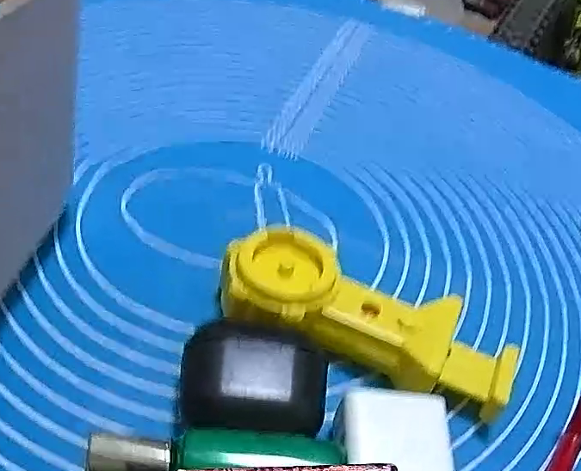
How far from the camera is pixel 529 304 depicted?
0.280 metres

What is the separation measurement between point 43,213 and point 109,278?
38mm

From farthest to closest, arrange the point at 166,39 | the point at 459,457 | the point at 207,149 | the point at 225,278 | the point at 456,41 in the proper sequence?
the point at 456,41
the point at 166,39
the point at 207,149
the point at 225,278
the point at 459,457

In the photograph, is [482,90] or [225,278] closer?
[225,278]

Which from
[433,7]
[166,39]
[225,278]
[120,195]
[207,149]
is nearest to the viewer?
[225,278]

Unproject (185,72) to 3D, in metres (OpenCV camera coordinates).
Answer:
(-0.063, -0.103, 0.387)

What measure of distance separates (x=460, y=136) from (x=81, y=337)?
0.259 meters

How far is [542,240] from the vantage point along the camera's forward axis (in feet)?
1.049

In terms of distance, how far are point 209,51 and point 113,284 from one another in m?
0.220

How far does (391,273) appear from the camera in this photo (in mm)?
278

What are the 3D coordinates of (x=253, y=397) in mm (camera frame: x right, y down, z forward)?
(-11, 50, 193)

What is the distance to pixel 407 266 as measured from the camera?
284mm

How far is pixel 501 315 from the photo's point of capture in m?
0.272

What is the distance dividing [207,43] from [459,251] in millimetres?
231

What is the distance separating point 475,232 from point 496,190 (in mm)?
48

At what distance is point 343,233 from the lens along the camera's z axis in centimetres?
29.2

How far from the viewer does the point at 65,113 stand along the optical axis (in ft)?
0.760

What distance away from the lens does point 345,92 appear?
39.8 centimetres

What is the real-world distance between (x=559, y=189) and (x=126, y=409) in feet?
0.926

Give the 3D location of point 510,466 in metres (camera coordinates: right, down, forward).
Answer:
(0.081, 0.081, 0.212)

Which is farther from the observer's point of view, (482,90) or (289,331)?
(482,90)

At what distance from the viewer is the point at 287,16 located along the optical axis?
48.2cm

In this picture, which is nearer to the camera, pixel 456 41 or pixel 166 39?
pixel 166 39
